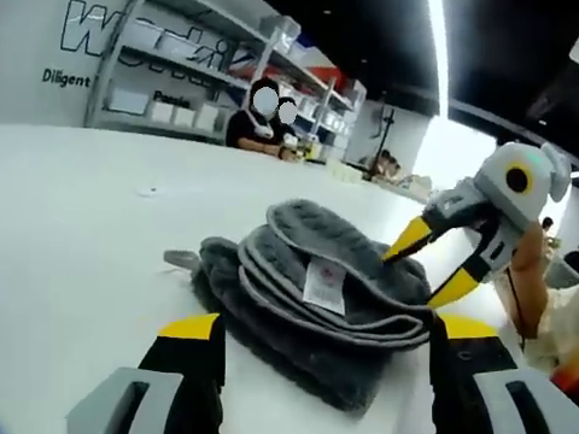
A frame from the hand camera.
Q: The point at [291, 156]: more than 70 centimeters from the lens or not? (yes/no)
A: yes
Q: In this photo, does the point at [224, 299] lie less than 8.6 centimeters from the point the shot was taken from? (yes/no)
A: no
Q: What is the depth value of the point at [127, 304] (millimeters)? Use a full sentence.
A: From where the picture was taken, the point at [127, 304] is about 156 millimeters away.
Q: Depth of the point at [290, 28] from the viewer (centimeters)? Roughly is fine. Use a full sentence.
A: The point at [290, 28] lies at roughly 238 centimeters from the camera.
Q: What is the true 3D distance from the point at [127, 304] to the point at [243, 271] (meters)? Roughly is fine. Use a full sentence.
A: The real-world distance between the point at [127, 304] and the point at [243, 271] is approximately 0.10 meters.
